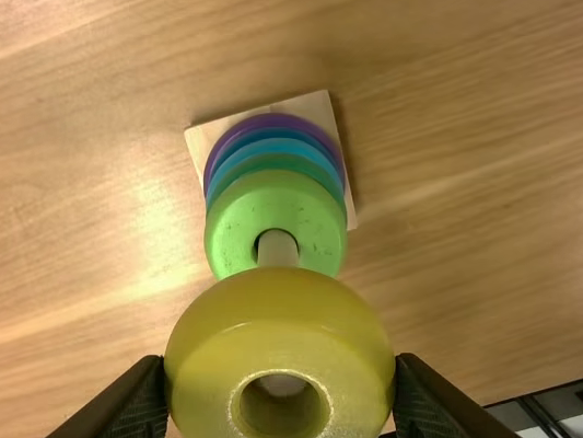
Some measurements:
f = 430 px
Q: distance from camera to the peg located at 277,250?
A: About 13.5 cm.
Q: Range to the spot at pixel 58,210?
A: About 26.6 cm.
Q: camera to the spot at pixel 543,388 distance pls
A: About 33.2 cm.
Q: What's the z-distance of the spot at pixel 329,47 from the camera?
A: About 24.7 cm.
